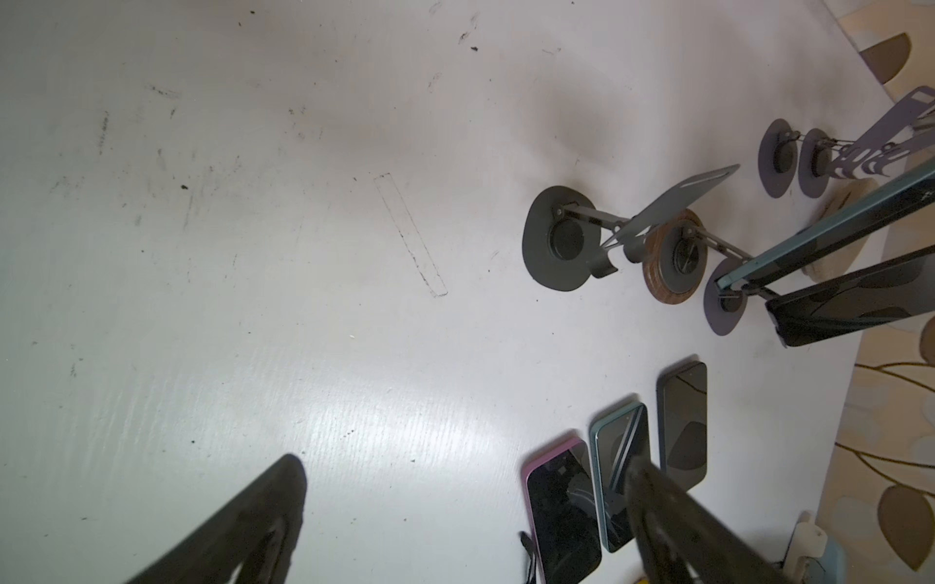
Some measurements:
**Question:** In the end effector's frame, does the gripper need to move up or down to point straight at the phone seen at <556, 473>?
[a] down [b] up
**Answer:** a

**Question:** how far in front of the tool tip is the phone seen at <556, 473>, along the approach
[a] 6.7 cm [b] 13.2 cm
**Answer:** b

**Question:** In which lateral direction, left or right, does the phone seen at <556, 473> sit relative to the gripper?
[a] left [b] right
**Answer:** b

